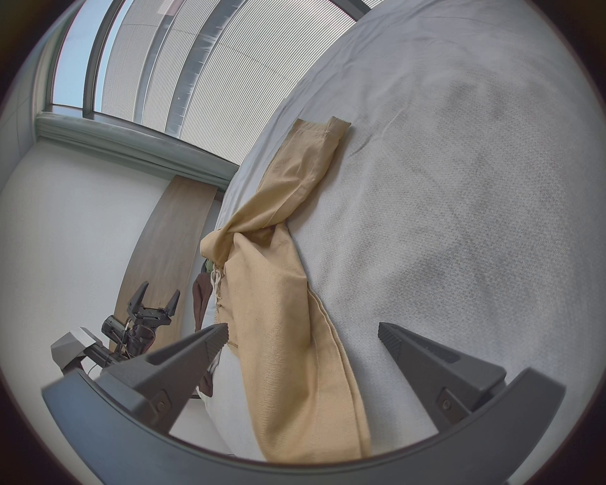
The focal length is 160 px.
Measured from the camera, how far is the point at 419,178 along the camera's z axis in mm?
87

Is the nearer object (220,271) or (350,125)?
(350,125)

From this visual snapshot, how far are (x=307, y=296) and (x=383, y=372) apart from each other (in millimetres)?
84

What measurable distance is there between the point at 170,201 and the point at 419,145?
4.592 feet

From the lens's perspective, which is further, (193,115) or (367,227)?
(193,115)

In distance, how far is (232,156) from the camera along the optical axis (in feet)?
3.774

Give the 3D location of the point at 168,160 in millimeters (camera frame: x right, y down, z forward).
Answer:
(-1021, -622, 936)

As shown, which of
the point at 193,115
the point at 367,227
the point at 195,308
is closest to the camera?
the point at 367,227

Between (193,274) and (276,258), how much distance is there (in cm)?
96.5

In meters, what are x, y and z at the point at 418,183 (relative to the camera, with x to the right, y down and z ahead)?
(0.074, -0.038, 0.087)

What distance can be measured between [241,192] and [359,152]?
52.6 centimetres

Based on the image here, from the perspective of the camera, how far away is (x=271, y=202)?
22.0cm

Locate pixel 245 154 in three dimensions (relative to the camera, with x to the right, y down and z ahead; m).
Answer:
(-0.448, -0.692, 1.151)

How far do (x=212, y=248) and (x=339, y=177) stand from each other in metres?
0.249

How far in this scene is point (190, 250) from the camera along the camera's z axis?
0.929 m

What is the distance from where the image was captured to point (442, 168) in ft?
0.244

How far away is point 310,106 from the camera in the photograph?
298 mm

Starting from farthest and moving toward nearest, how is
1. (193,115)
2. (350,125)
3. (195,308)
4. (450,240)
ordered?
(193,115) → (195,308) → (350,125) → (450,240)

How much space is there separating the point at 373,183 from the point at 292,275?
9.8 centimetres

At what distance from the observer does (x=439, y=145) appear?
0.076 meters

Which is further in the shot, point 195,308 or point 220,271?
point 195,308

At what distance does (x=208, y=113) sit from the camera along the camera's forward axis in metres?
0.850

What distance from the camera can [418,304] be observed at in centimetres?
7.3
